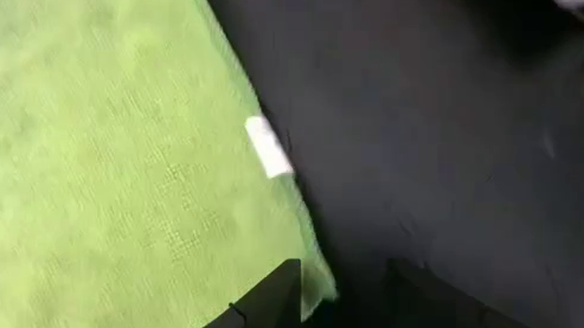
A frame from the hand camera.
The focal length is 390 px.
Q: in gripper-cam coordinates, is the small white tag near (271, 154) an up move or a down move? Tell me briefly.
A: Up from the camera's view.
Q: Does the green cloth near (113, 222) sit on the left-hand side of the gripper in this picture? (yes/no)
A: yes
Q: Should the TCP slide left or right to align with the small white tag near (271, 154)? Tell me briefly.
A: My answer: left.
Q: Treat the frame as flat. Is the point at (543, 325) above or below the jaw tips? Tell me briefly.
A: In the frame, the point at (543, 325) is below the jaw tips.
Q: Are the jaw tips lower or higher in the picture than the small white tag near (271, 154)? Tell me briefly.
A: In the picture, the jaw tips appear lower than the small white tag near (271, 154).
